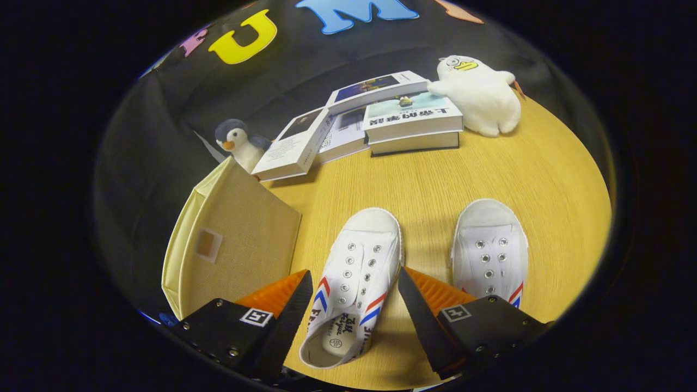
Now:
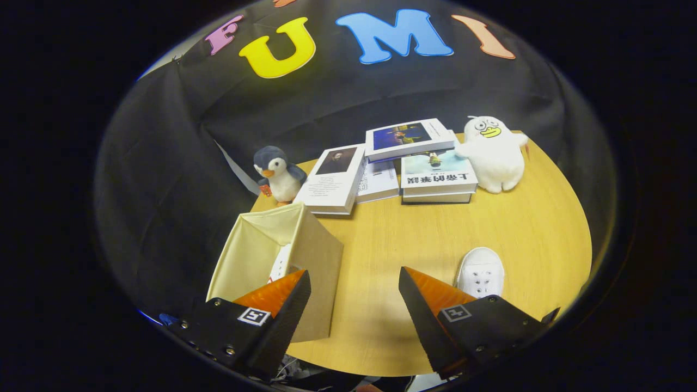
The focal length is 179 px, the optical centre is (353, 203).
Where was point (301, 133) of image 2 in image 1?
[273, 109]
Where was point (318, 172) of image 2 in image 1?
[281, 138]
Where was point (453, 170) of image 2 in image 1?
[429, 107]
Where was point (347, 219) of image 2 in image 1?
[307, 182]
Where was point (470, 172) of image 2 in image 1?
[451, 107]
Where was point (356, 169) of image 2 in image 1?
[318, 125]
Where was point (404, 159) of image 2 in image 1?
[369, 106]
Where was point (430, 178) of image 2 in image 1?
[398, 117]
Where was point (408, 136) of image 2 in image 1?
[374, 85]
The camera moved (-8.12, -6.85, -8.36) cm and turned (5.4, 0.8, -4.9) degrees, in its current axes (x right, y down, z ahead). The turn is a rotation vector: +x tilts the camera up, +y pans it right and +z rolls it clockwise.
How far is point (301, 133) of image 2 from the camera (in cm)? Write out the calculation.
Match in image 1: (273, 109)
Lens distortion: too large to triangulate
Estimated depth ≈ 74.3 cm
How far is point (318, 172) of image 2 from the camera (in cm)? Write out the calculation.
Match in image 1: (281, 138)
Lens distortion: too large to triangulate
Estimated depth ≈ 53.0 cm
